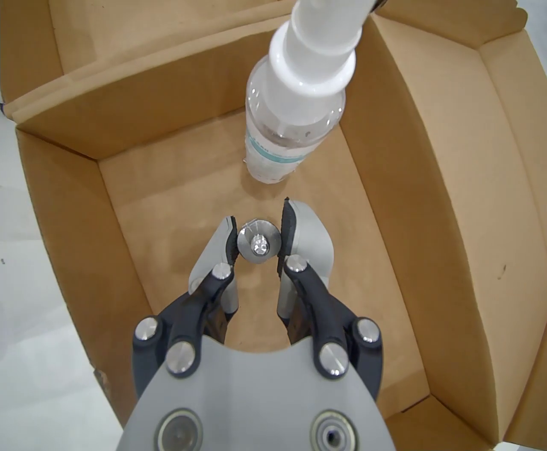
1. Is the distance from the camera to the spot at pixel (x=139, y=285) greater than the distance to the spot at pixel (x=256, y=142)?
yep
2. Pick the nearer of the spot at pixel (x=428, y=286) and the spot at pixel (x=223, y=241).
the spot at pixel (x=223, y=241)
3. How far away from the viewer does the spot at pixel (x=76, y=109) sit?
10.8 cm
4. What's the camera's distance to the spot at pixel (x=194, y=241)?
16.9 cm
